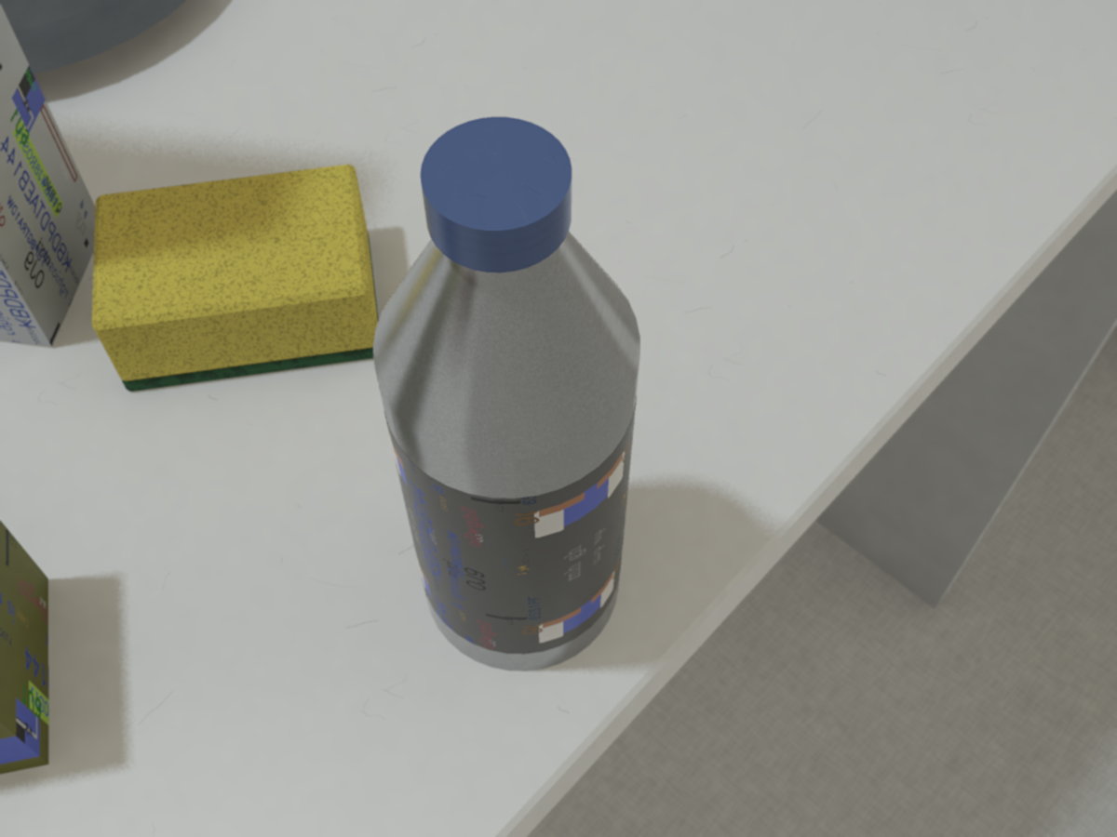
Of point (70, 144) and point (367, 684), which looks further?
point (70, 144)

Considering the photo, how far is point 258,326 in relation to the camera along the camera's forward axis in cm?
43.5

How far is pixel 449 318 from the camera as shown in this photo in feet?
0.889

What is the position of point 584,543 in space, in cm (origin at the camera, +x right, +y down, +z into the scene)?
(0.7, 3.3, 33.7)

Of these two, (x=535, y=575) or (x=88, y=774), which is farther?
(x=88, y=774)

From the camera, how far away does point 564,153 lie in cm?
25.5

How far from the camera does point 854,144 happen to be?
20.36 inches

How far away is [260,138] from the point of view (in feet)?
1.705

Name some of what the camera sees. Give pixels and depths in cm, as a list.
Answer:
- bottle (510,402): 27.8 cm

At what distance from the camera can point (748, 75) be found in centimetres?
53.8

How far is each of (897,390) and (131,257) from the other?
0.270 metres

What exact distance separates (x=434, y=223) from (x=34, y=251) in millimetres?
248

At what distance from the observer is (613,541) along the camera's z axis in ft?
1.177

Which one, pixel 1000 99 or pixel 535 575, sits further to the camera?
pixel 1000 99

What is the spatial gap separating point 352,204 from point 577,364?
19.5 cm

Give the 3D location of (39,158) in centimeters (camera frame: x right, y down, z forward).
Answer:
(-17.8, -8.9, 43.9)

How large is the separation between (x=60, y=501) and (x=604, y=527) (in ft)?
0.665

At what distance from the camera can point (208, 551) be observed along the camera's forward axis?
42.3cm
